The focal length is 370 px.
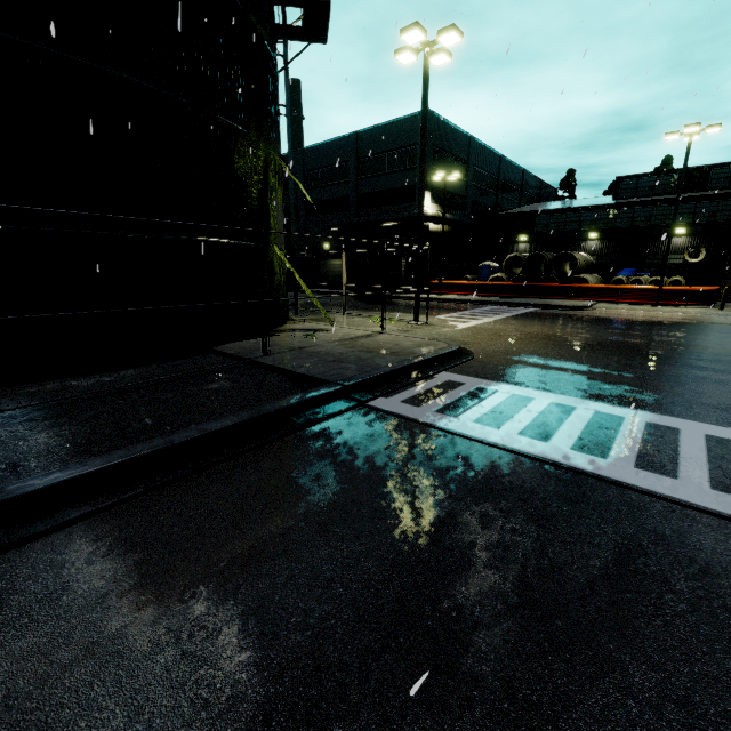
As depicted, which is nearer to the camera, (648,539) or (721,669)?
(721,669)

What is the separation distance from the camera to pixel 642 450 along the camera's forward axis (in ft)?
16.1

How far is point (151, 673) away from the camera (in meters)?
2.18

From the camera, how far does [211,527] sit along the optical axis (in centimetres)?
342

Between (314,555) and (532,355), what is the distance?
9.13m

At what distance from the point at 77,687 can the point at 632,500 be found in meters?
4.81

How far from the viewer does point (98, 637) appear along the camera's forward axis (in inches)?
94.0

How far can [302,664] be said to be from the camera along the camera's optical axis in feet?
7.33

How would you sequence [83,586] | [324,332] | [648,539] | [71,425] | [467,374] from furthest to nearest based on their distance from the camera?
[324,332] → [467,374] → [71,425] → [648,539] → [83,586]

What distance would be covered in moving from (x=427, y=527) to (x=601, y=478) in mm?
2328

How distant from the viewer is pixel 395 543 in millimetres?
3229

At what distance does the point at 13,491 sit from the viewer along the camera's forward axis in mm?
3453

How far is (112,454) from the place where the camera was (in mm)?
4164

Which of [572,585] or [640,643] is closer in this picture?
[640,643]

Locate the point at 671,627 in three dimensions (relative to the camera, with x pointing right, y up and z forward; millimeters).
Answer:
(2069, -1775, 2475)

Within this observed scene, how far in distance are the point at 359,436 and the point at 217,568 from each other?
2651 mm

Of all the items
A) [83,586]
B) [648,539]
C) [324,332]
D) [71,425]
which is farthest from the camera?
[324,332]

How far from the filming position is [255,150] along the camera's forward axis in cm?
1092

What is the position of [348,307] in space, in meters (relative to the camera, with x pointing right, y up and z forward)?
(-1.05, 3.67, 23.25)

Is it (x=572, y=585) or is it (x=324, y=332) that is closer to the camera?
(x=572, y=585)

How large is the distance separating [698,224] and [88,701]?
39.6m

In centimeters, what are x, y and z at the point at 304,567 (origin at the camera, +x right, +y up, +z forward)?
(-50, -163, 296)

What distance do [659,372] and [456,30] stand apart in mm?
12421
